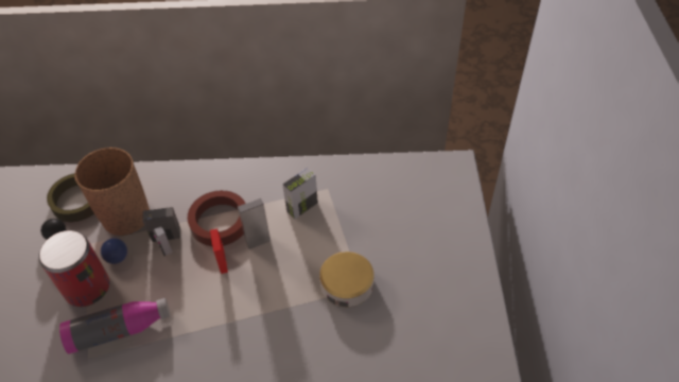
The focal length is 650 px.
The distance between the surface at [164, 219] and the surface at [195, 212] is 6.4 cm.
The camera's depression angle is 51°.
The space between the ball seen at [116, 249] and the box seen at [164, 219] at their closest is 3.9 cm.
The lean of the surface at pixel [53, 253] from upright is 90°.
